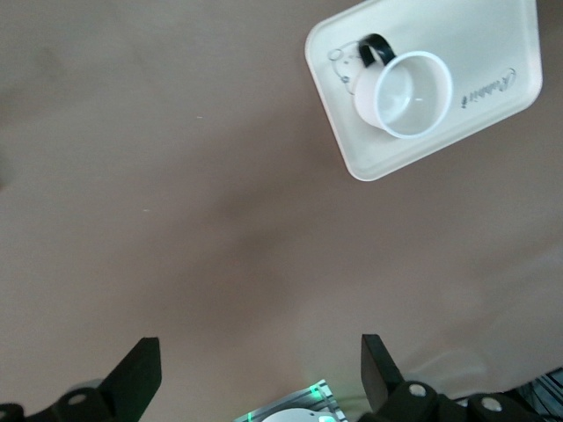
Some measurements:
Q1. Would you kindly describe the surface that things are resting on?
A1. It is a plain, smooth, brownish-beige surface with soft shadows and reflections.

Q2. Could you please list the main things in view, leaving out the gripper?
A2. A white tray and a white cup with a black handle.

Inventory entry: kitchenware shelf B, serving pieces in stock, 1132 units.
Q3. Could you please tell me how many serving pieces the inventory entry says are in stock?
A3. 1132 units

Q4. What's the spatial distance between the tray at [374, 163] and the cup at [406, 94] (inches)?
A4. 4.1

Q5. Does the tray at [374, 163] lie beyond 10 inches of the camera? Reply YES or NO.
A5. YES

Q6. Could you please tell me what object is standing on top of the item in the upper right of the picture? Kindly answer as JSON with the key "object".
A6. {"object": "cup"}

